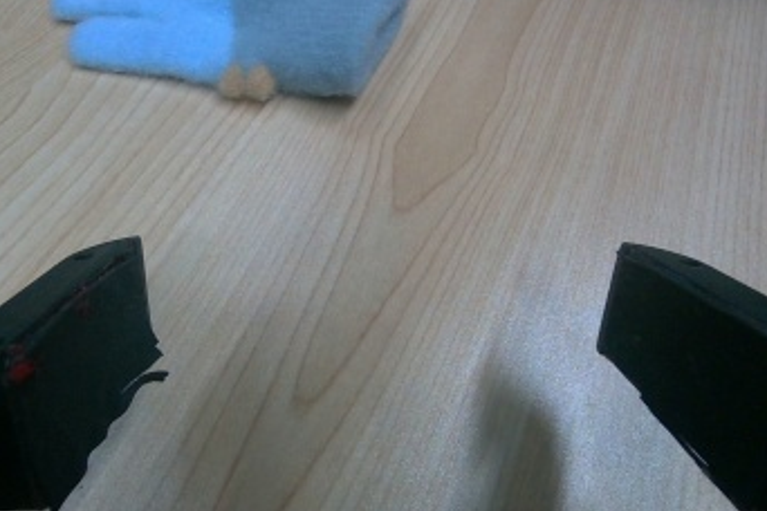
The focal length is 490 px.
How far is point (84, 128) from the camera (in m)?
0.154
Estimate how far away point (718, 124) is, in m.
0.153
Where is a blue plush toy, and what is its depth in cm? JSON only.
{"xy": [254, 36], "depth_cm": 15.5}
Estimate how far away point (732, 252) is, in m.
0.129
